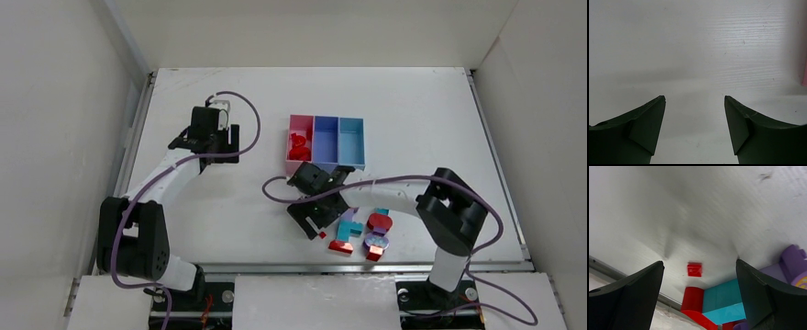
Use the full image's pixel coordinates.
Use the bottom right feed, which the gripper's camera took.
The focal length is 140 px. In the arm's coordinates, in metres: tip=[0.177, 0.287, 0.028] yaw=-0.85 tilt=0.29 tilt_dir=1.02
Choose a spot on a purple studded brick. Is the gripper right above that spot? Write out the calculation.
Purple studded brick: pixel (794, 262)
Spot straight below the gripper: (699, 260)
Gap right in the picture ≈ 0.085 m
Gap up in the picture ≈ 0.018 m
Picture right, in the arm's axes = (cos(yaw), sin(yaw)) = (cos(-0.85), sin(-0.85)) = (0.660, -0.751)
Picture up, in the arm's axes = (-sin(yaw), cos(yaw)) = (0.751, 0.660)
Move = gap right × picture right + gap up × picture up = 0.085 × (0.660, -0.751) + 0.018 × (0.751, 0.660) = (0.070, -0.052) m
Goal = tip + move = (0.177, 0.287) + (0.070, -0.052) = (0.247, 0.235) m
Length of the move = √(0.070² + (-0.052)²) = 0.087 m
Lined up (within 0.02 m)? 0.087 ≥ 0.02, so no
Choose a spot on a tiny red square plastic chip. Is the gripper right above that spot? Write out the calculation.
Tiny red square plastic chip: pixel (694, 269)
Spot straight below the gripper: (699, 260)
Gap right in the picture ≈ -0.006 m
Gap up in the picture ≈ -0.011 m
Picture right, in the arm's axes = (cos(yaw), sin(yaw)) = (cos(-0.85), sin(-0.85)) = (0.660, -0.751)
Picture up, in the arm's axes = (-sin(yaw), cos(yaw)) = (0.751, 0.660)
Move = gap right × picture right + gap up × picture up = -0.006 × (0.660, -0.751) + (-0.011) × (0.751, 0.660) = (-0.012, -0.003) m
Goal = tip + move = (0.177, 0.287) + (-0.012, -0.003) = (0.165, 0.284) m
Length of the move = √((-0.012)² + (-0.003)²) = 0.012 m
Lined up (within 0.02 m)? 0.012 < 0.02, so yes
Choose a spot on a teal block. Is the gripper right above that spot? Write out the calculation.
Teal block: pixel (723, 299)
Spot straight below the gripper: (699, 260)
Gap right in the picture ≈ 0.027 m
Gap up in the picture ≈ -0.034 m
Picture right, in the arm's axes = (cos(yaw), sin(yaw)) = (cos(-0.85), sin(-0.85)) = (0.660, -0.751)
Picture up, in the arm's axes = (-sin(yaw), cos(yaw)) = (0.751, 0.660)
Move = gap right × picture right + gap up × picture up = 0.027 × (0.660, -0.751) + (-0.034) × (0.751, 0.660) = (-0.008, -0.043) m
Goal = tip + move = (0.177, 0.287) + (-0.008, -0.043) = (0.169, 0.244) m
Length of the move = √((-0.008)² + (-0.043)²) = 0.044 m
Lined up (within 0.02 m)? 0.044 ≥ 0.02, so no
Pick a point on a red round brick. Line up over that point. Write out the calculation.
Red round brick: pixel (693, 298)
Spot straight below the gripper: (699, 260)
Gap right in the picture ≈ -0.008 m
Gap up in the picture ≈ -0.050 m
Picture right, in the arm's axes = (cos(yaw), sin(yaw)) = (cos(-0.85), sin(-0.85)) = (0.660, -0.751)
Picture up, in the arm's axes = (-sin(yaw), cos(yaw)) = (0.751, 0.660)
Move = gap right × picture right + gap up × picture up = -0.008 × (0.660, -0.751) + (-0.050) × (0.751, 0.660) = (-0.043, -0.027) m
Goal = tip + move = (0.177, 0.287) + (-0.043, -0.027) = (0.134, 0.260) m
Length of the move = √((-0.043)² + (-0.027)²) = 0.051 m
Lined up before moving (within 0.02 m)? 0.051 ≥ 0.02, so no
